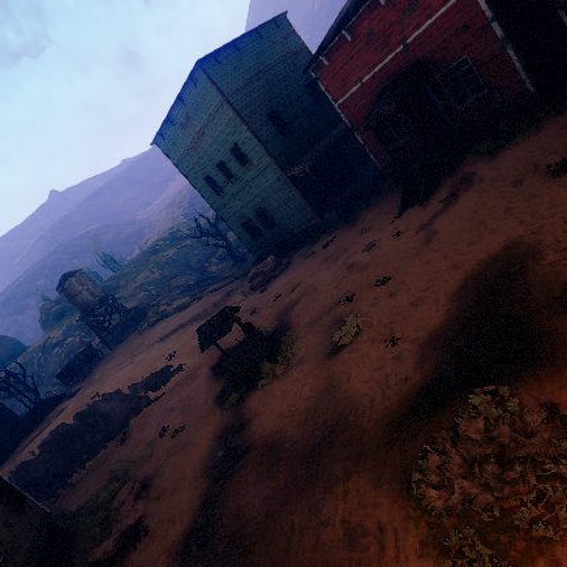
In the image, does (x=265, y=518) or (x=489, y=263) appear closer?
(x=265, y=518)

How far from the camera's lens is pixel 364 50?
17.7m

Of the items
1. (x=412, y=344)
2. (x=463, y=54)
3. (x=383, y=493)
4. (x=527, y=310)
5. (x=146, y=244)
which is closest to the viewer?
(x=383, y=493)

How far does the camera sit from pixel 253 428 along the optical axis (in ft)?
37.3

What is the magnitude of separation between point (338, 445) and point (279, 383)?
14.6ft

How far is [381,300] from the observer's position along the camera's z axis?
12048mm

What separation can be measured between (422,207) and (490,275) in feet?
23.8

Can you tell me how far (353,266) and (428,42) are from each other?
28.3ft

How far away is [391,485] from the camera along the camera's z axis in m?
6.47

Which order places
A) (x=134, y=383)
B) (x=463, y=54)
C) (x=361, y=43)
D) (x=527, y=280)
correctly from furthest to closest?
(x=134, y=383)
(x=361, y=43)
(x=463, y=54)
(x=527, y=280)

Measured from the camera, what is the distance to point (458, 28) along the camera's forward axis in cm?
1473

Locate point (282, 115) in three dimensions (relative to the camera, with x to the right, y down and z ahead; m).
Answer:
(-0.08, -9.61, 24.48)

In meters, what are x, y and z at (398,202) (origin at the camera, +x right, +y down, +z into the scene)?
(5.13, -3.58, 18.86)

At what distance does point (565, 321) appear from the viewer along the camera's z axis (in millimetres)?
6755

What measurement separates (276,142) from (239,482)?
18937 millimetres

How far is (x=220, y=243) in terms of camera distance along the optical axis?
50.7m

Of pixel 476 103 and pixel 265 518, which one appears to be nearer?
pixel 265 518

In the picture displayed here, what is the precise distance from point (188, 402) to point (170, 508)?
644cm

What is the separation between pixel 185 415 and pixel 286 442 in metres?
7.67

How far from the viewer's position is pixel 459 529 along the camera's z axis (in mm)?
5190

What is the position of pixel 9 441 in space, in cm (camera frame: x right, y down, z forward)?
(-1713, 991, 2571)

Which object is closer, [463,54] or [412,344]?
[412,344]

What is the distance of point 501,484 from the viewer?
500 cm
